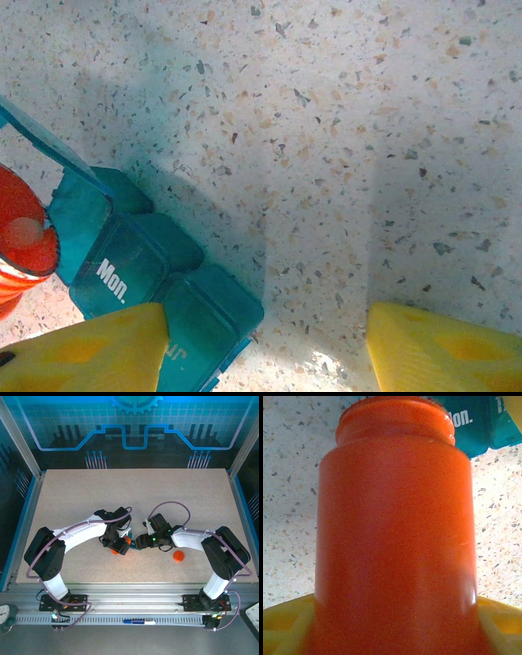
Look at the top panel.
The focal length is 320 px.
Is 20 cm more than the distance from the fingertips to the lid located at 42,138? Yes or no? Yes
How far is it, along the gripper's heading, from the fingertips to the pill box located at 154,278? Approximately 0.3 in
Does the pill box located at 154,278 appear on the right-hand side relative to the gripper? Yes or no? No
